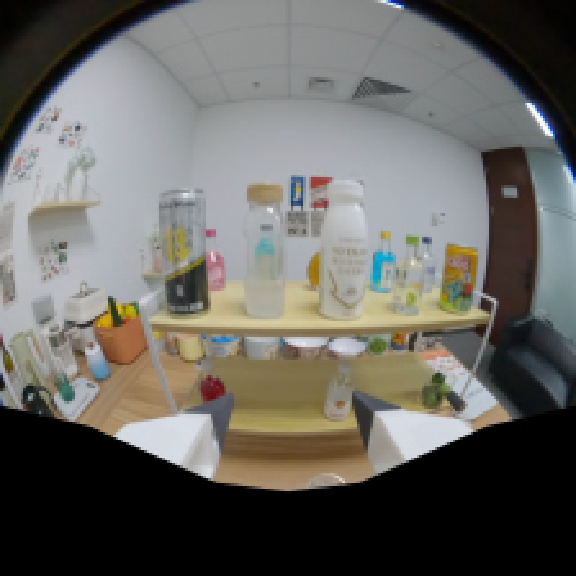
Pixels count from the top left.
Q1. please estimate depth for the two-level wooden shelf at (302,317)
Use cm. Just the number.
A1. 25.1

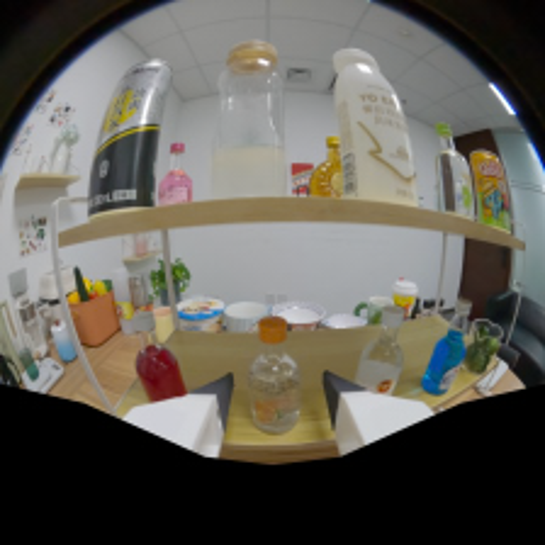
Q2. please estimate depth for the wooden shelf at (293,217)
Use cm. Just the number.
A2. 8.9

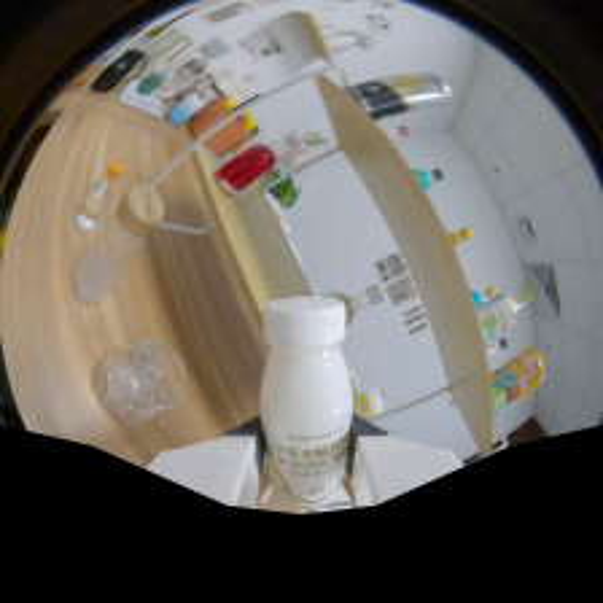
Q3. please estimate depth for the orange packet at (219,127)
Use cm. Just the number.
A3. 19.6

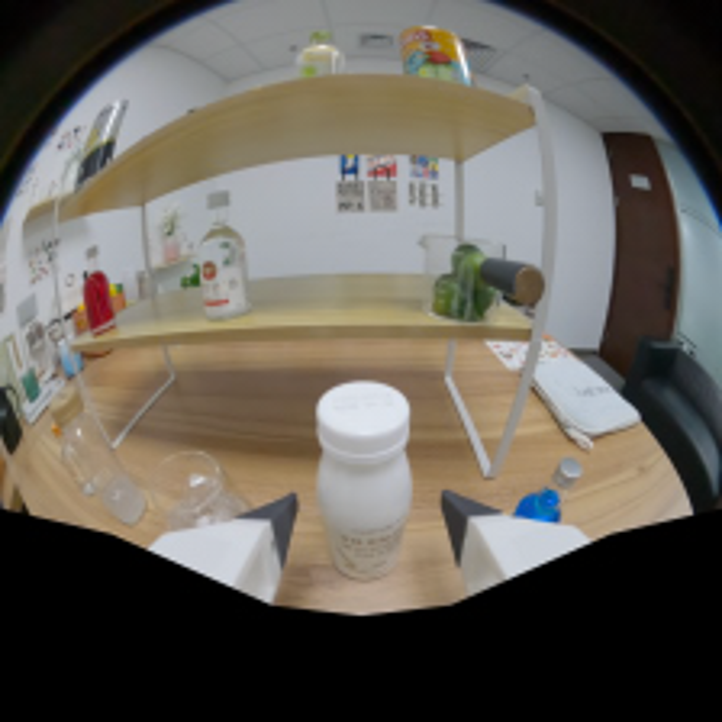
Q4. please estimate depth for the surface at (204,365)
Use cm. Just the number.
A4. 47.9

